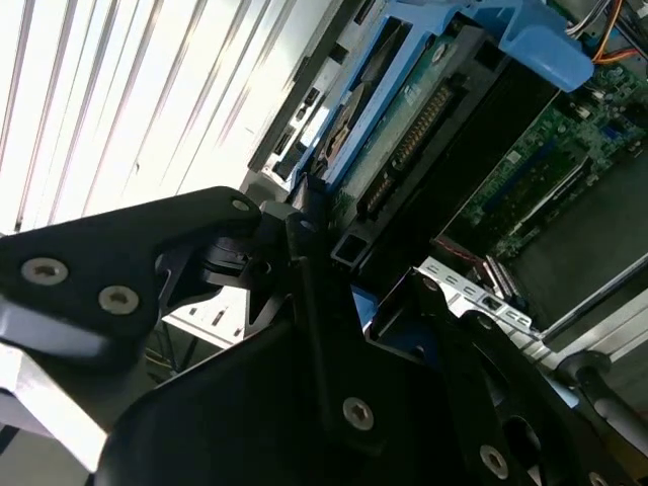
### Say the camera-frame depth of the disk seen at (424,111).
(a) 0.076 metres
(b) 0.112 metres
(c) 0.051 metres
(b)

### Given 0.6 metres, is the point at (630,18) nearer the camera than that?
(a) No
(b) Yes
(b)

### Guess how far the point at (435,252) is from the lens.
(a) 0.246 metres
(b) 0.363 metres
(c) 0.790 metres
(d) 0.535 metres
(b)

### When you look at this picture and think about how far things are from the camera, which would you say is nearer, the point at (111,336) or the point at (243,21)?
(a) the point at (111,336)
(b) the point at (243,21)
(a)

